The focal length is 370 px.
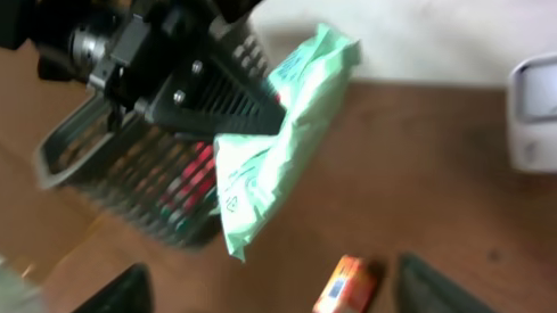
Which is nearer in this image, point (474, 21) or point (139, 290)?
point (139, 290)

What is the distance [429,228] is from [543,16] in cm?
30.1

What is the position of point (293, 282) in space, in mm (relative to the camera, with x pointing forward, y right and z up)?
(524, 20, -178)

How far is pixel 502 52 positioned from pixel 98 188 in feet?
2.01

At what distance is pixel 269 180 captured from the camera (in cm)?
18.5

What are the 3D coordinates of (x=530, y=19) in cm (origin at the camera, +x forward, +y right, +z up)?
(48.3, 32.4, 17.6)

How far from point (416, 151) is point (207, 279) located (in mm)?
393

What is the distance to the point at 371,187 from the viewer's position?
573 mm

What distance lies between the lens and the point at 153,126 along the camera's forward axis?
0.54 meters

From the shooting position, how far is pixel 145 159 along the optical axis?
543 millimetres

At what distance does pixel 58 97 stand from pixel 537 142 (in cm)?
93.0

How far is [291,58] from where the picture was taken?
0.711 ft

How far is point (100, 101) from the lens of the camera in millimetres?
730

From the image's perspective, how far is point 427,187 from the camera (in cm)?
52.3

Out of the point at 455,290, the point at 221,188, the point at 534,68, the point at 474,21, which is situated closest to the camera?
the point at 455,290

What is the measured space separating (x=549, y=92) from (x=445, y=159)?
0.15 m

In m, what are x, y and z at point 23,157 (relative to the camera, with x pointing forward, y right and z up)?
(0.830, -0.594, -0.003)

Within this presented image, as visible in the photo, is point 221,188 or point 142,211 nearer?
point 221,188

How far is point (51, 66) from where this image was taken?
25.9cm

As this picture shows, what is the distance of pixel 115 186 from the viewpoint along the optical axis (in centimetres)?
52.8

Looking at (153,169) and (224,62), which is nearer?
(224,62)

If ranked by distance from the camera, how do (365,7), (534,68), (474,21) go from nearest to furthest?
1. (534,68)
2. (474,21)
3. (365,7)

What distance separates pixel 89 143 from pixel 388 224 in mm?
590
